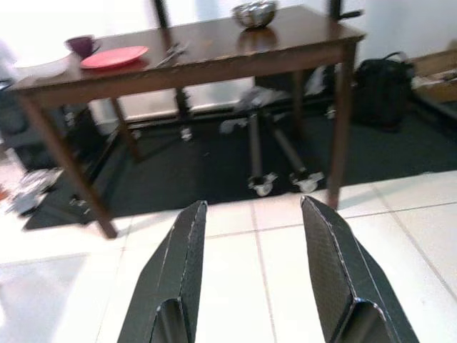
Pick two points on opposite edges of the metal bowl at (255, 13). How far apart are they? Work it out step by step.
Actual span ≈ 14.2 cm
Edge pixels: (234, 18), (276, 10)
Span in pixels = √((276 - 234)² + (18 - 10)²) = 43 px
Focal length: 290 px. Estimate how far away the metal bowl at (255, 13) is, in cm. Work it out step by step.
Distance = focal length × actual span / span in pixels = 290 × 14.2 / 43 = 95.8 cm
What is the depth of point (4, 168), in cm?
166.1
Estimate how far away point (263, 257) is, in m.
0.99
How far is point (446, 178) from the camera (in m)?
1.15
